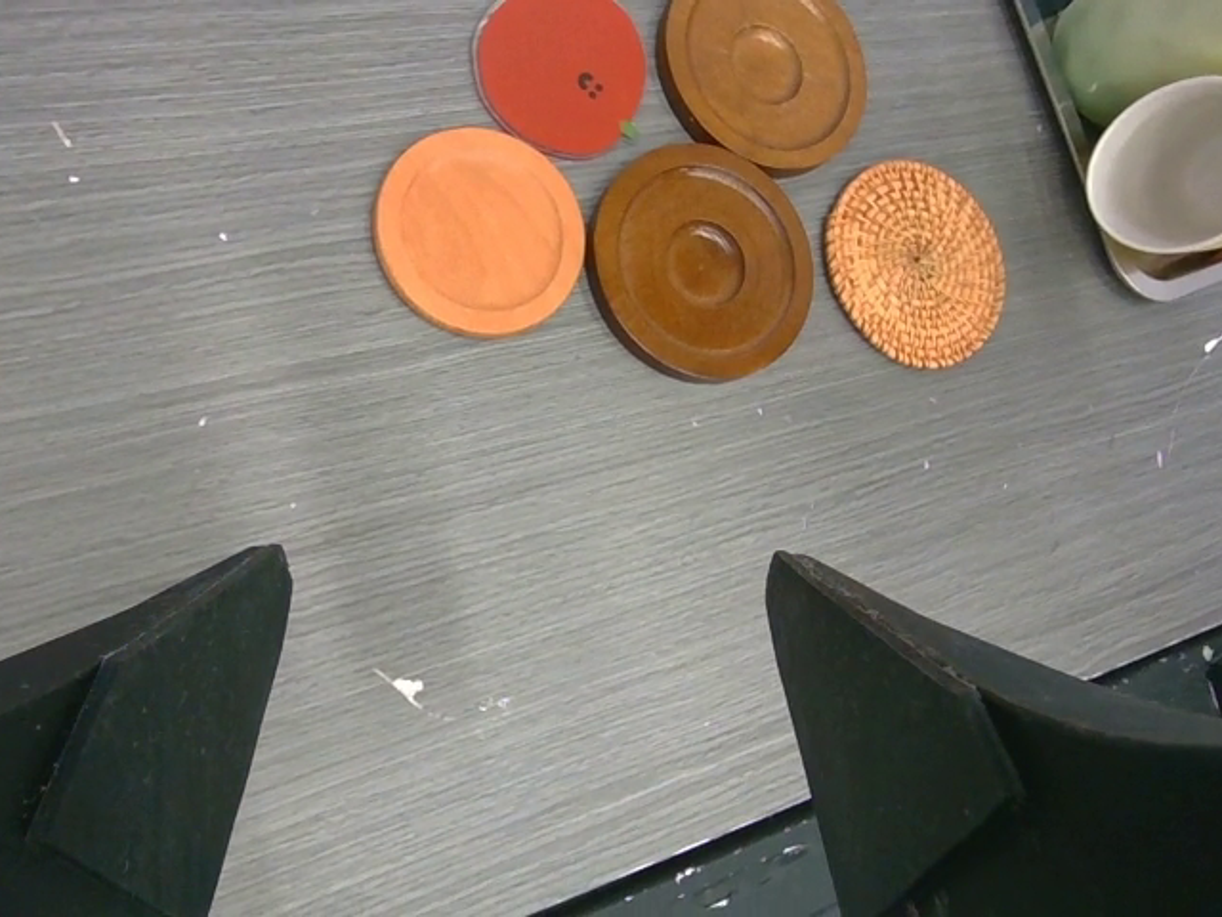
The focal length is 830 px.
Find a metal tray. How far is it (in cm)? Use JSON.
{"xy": [1161, 276], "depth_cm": 45.8}
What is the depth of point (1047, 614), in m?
0.416
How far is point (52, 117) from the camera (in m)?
0.306
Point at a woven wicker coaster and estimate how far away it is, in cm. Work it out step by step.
Position in the image: (913, 249)
Opposite edges: (843, 191), (987, 336)
Span in the image = √((987 - 843)² + (336 - 191)²) = 204 px
Physical span ≈ 10.6 cm
Distance from the camera = focal length × physical span / span in the image = 830 × 10.6 / 204 = 43.1 cm
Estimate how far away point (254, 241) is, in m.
0.322
